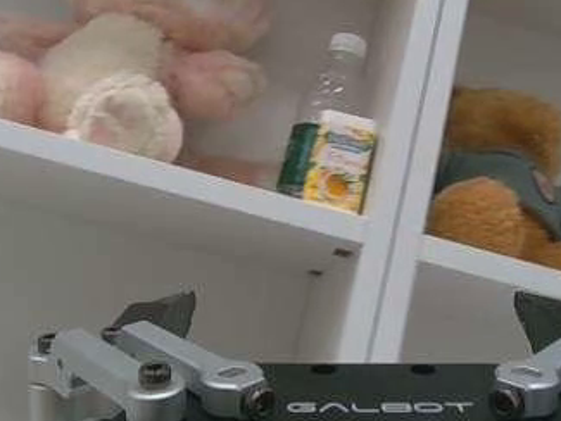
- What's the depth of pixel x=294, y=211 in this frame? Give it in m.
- 0.443 m.
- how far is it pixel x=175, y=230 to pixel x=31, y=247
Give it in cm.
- 16.4 cm.
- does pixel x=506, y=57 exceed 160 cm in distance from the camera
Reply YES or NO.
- NO.
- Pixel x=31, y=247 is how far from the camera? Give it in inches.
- 25.8 in.
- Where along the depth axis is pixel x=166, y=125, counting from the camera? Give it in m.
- 0.470 m.
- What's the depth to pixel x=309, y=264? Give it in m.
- 0.586 m.
